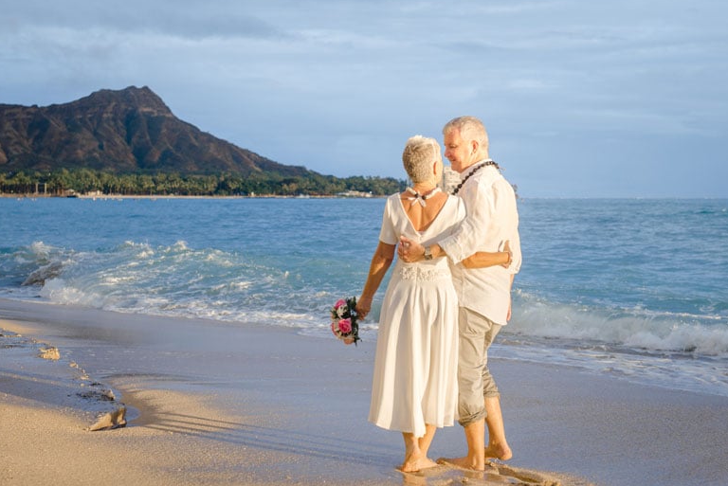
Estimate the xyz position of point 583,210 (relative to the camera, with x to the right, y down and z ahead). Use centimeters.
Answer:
(1911, -281, 7024)

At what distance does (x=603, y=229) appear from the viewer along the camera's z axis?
3692 cm

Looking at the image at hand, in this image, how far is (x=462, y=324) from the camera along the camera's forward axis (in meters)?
4.67

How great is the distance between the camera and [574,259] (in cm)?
2326

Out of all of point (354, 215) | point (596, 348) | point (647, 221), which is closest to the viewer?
point (596, 348)

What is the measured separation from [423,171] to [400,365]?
43.8 inches

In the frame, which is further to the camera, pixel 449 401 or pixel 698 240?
pixel 698 240

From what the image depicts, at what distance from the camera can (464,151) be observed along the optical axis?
4.68m

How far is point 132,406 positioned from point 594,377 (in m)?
4.68

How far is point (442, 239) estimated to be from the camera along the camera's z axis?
4.52 meters

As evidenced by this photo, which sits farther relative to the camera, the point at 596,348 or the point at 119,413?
the point at 596,348

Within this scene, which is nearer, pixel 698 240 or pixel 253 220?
pixel 698 240

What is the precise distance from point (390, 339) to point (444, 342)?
12.3 inches

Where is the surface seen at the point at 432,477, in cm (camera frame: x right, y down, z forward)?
(40, 135, 465)

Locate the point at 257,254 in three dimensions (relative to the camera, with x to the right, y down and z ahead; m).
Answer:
(-3.41, 0.36, 25.72)

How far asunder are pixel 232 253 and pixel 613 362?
16438 millimetres

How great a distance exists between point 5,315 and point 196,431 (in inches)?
372

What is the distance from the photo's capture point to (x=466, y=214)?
14.9 ft

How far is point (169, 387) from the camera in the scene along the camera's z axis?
7.33 m

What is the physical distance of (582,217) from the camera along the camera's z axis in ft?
173

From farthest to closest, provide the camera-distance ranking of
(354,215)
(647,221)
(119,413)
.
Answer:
(354,215), (647,221), (119,413)

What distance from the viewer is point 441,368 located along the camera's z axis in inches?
179

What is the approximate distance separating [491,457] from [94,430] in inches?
105
